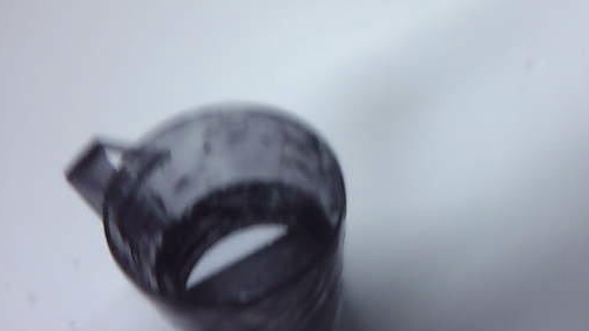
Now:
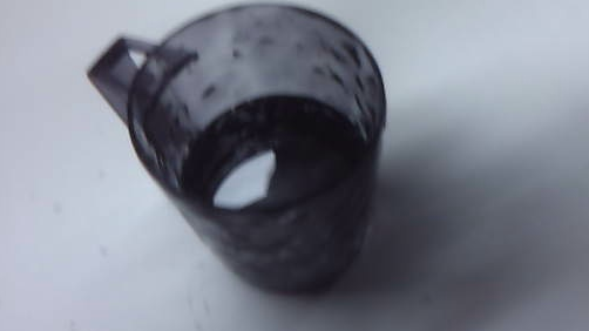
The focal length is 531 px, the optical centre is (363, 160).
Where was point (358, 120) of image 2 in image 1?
[323, 204]
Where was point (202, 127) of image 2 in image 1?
[175, 216]
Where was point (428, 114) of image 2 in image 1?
[393, 187]
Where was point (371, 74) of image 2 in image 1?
[331, 165]
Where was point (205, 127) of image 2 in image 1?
[179, 215]
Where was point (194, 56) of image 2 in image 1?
[166, 154]
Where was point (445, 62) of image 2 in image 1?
[406, 137]
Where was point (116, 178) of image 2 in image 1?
[91, 267]
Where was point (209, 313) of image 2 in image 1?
out of view
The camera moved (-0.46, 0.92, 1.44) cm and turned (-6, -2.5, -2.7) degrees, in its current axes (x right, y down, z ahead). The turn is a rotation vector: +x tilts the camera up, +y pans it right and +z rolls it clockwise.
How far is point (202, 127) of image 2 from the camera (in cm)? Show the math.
Same point in image 1: (175, 216)
Lens distortion: small
With the camera's turn undone = (175, 216) rotated by (6, 2.5, 2.7) degrees = (200, 152)
Disparity in y = 152 - 127 = 25 px
Pixels from centre = 152 - 160 = -8 px
Depth = (focal length × move down - pixels from centre × move ahead) / disparity = (531 × 0.92 - (-8) × 1.44) / 25 = (488.52 - (-11.52)) / 25 = 500.04 / 25 = 20.0 cm
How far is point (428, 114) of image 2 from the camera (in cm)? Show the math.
Same point in image 1: (393, 187)
Lens distortion: small
With the camera's turn undone = (393, 187) rotated by (6, 2.5, 2.7) degrees = (416, 133)
Disparity in y = 133 - 114 = 19 px
Pixels from centre = 133 - 160 = -27 px
Depth = (focal length × move down - pixels from centre × move ahead) / disparity = (531 × 0.92 - (-27) × 1.44) / 19 = (488.52 - (-38.88)) / 19 = 527.4 / 19 = 27.8 cm
